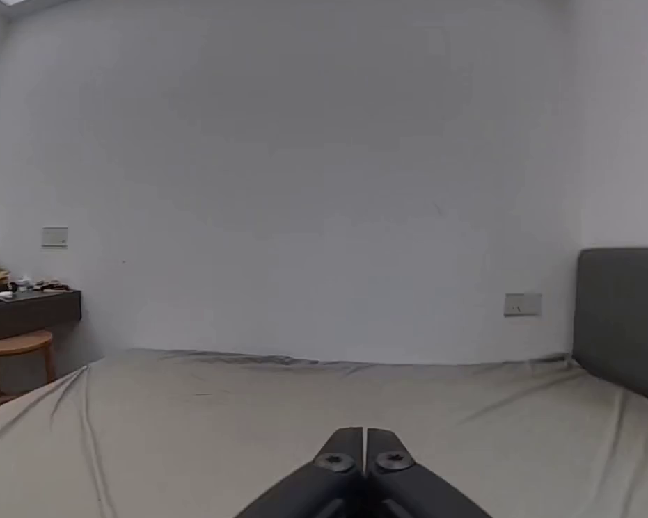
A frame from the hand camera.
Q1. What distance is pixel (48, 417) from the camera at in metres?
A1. 0.87 meters

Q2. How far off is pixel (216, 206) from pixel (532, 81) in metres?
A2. 1.51 meters

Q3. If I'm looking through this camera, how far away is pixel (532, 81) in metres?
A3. 1.51 meters

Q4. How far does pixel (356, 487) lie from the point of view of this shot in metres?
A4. 0.08 meters

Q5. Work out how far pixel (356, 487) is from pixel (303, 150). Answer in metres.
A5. 1.60 meters

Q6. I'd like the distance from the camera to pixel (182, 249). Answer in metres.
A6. 1.64 meters

